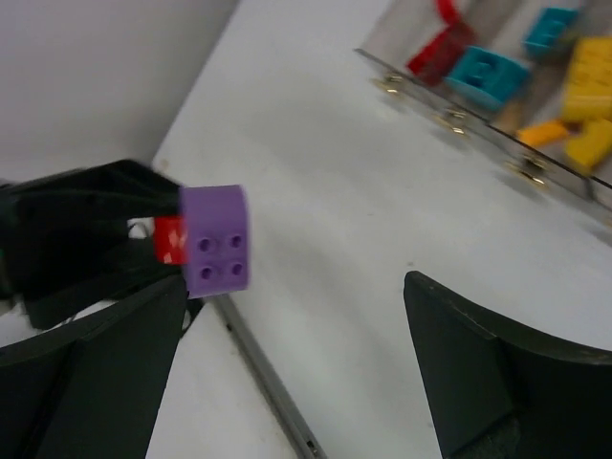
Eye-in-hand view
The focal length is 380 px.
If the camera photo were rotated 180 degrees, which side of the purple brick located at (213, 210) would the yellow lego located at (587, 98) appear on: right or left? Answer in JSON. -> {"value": "left"}
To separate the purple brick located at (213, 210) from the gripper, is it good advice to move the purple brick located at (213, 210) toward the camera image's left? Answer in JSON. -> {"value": "yes"}
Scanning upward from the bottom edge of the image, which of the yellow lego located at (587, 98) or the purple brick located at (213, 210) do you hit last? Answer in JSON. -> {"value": "the yellow lego"}
